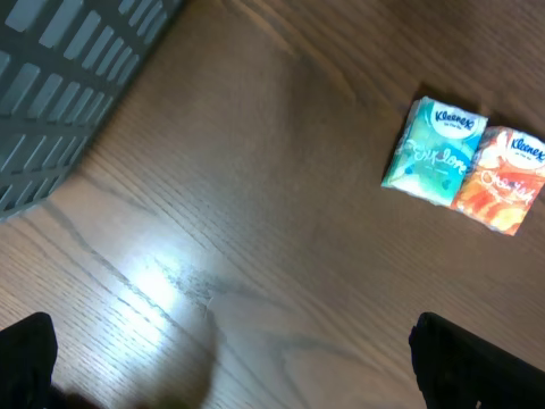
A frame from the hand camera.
Q1. Does a tool sliding straight from the teal tissue pack at [429, 166] to the orange Kleenex pack at [516, 160] move toward the image's right edge?
A. yes
B. no
A1. A

Q2. To pass between the teal tissue pack at [429, 166] and the orange Kleenex pack at [516, 160] without going around either, which side of the orange Kleenex pack at [516, 160] should the fingers skim past, right or left?
A. left
B. right
A2. A

